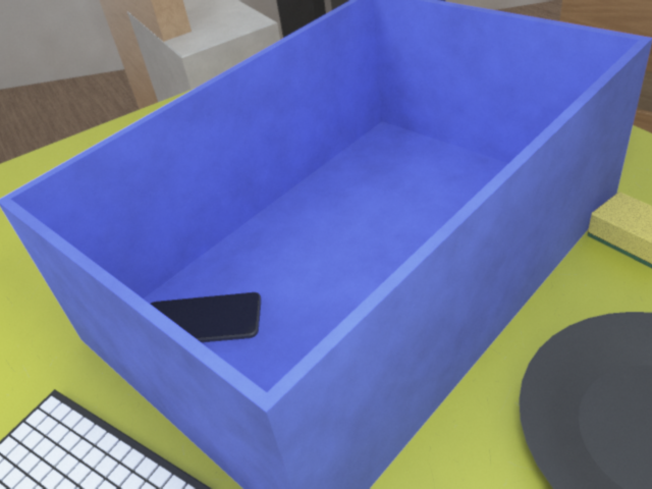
Seen from the camera, the sponge near (x=638, y=229) lies at a depth of 72.7 centimeters.
The surface at (x=337, y=169) sits 95.8 centimeters from the camera.
The distance from the camera to the phone near (x=215, y=316) comes out to 74.6 centimeters.
As far as I can tell, the surface at (x=146, y=402) is 67.7 centimeters from the camera.
The depth of the surface at (x=339, y=1) is 229.6 centimeters.
distance from the phone near (x=215, y=316) to the sponge near (x=638, y=229) is roughly 51.0 centimeters
The depth of the surface at (x=537, y=211) is 62.5 centimeters.
